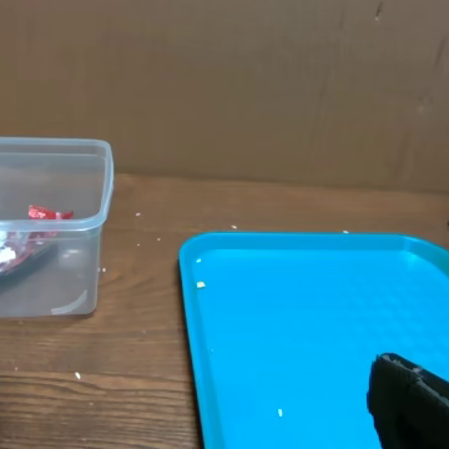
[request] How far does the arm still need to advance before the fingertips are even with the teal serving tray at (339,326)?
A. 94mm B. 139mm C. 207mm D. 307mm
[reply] C. 207mm
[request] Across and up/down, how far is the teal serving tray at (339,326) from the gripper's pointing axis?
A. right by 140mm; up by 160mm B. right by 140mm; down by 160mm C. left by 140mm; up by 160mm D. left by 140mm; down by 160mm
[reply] B. right by 140mm; down by 160mm
